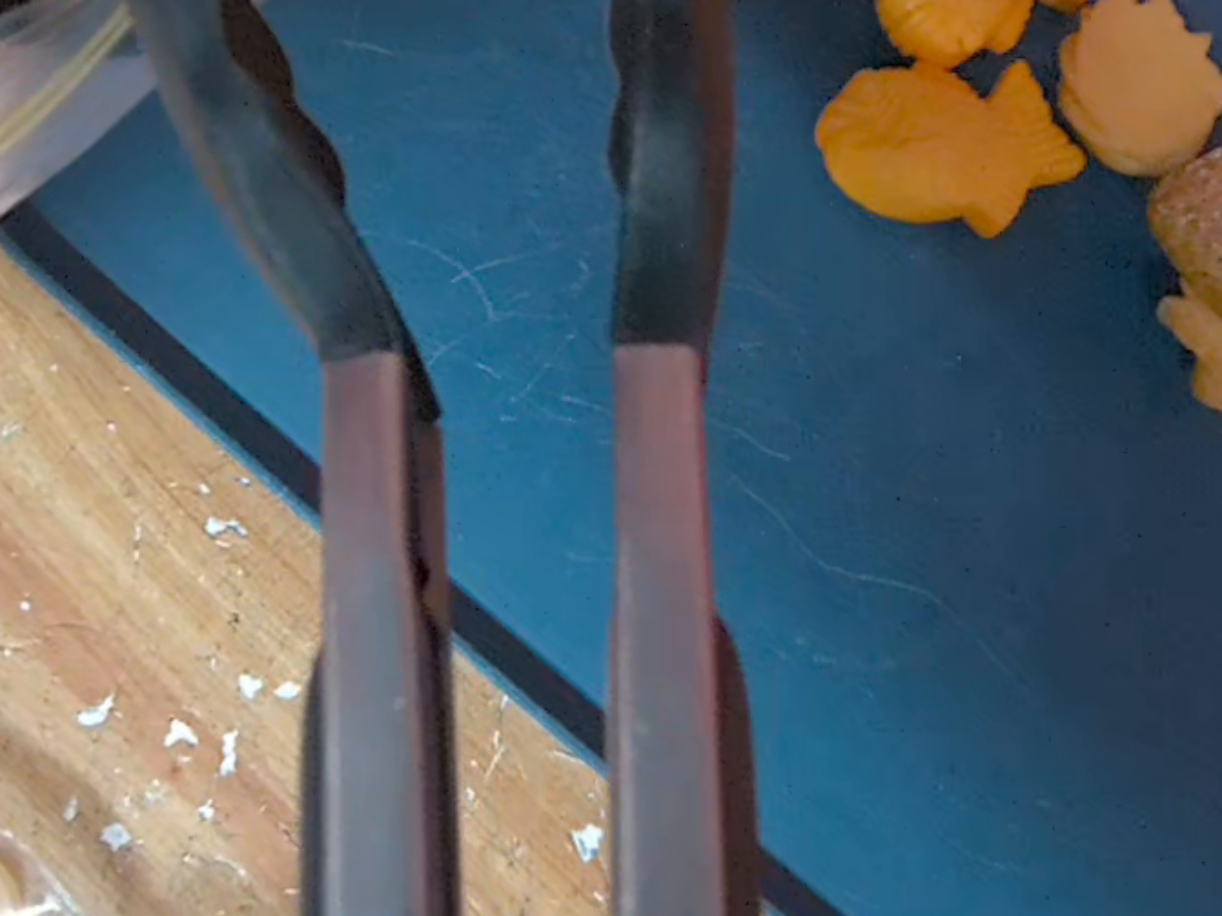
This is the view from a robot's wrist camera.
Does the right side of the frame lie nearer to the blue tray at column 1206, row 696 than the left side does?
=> Yes
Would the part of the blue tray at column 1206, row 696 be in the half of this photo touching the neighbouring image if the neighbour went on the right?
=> Yes
